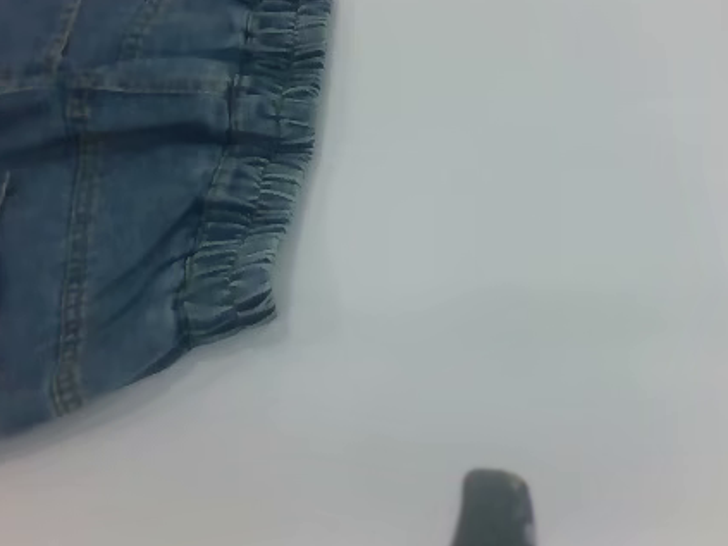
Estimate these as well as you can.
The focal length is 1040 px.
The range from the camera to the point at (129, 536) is 41.9 centimetres.
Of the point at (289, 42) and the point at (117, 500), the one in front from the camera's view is the point at (117, 500).
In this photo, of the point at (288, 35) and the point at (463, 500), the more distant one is the point at (288, 35).
